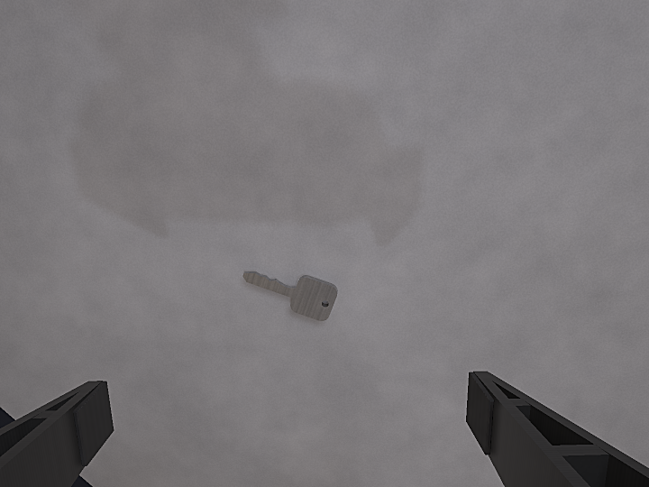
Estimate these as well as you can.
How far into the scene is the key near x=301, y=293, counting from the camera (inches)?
8.6 inches

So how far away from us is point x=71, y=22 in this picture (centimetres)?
18.8 centimetres

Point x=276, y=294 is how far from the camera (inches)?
8.8 inches

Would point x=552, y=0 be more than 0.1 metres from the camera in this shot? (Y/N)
Y

